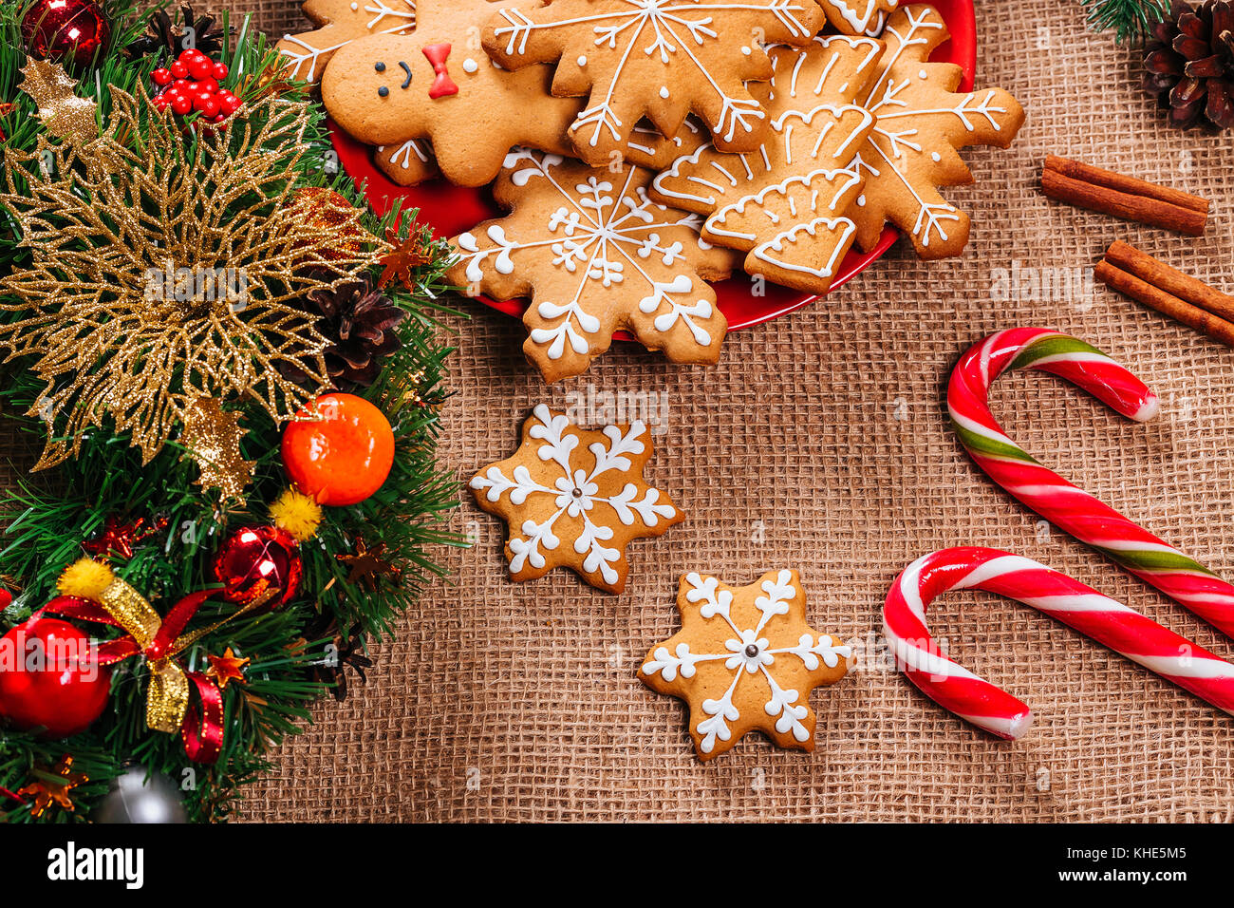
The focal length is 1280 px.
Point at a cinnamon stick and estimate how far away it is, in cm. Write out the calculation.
Position in the image: (1123, 183)
Opposite edges: (1045, 160), (1207, 206)
Size in the image = sqrt((1207 - 1045)^2 + (206 - 160)^2) = 168 px
Actual size: about 7.1 cm
Distance = focal length * actual size / size in the image = 1280 * 7.1 / 168 = 54.1 cm
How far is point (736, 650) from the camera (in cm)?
51.5
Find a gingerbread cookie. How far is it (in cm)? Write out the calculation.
Position in the image: (595, 264)
Opposite edges: (486, 222), (726, 321)
Size in the image = sqrt((726 - 486)^2 + (321 - 222)^2) = 260 px
Actual size: about 10.2 cm
Distance = focal length * actual size / size in the image = 1280 * 10.2 / 260 = 50.2 cm
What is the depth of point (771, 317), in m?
0.52
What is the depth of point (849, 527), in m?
0.54
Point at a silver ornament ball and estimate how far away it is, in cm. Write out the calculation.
Position in the image: (140, 800)
Opposite edges: (99, 802), (179, 797)
Size in the image = sqrt((179 - 99)^2 + (802 - 797)^2) = 80 px
Actual size: about 2.7 cm
Distance = focal length * actual size / size in the image = 1280 * 2.7 / 80 = 43.2 cm
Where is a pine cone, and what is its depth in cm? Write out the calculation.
Position in the image: (353, 331)
Opposite edges: (345, 389), (361, 279)
Size in the image = sqrt((361 - 345)^2 + (389 - 279)^2) = 111 px
Actual size: about 3.6 cm
Distance = focal length * actual size / size in the image = 1280 * 3.6 / 111 = 41.5 cm
